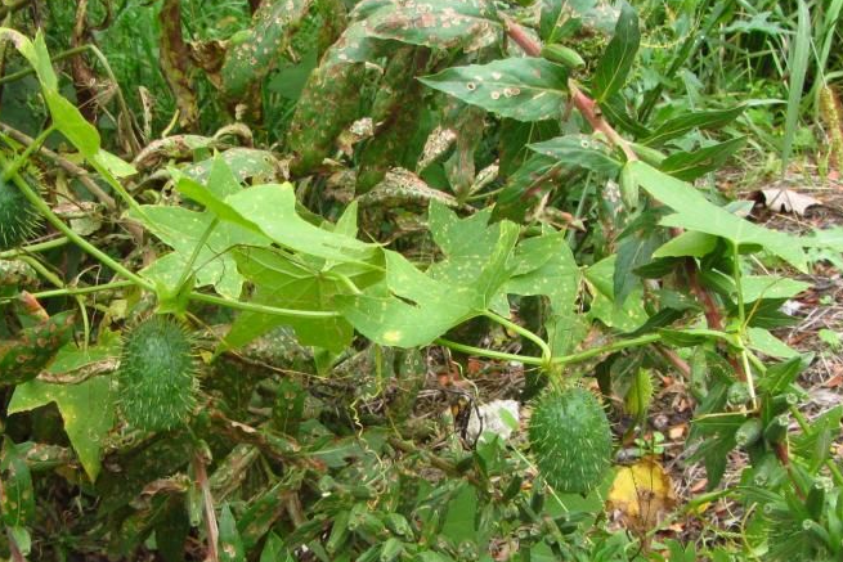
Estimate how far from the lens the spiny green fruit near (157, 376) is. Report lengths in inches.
That's 27.8 inches.
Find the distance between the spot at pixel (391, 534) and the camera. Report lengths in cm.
76.6 centimetres or so.
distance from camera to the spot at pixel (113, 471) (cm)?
The spot at pixel (113, 471) sits about 82.6 centimetres away.
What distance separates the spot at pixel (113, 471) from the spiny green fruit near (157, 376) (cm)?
Close to 13.3 centimetres.
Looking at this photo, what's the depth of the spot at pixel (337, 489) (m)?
The camera is 0.779 metres from the spot at pixel (337, 489).
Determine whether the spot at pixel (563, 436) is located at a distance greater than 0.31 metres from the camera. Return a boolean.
true
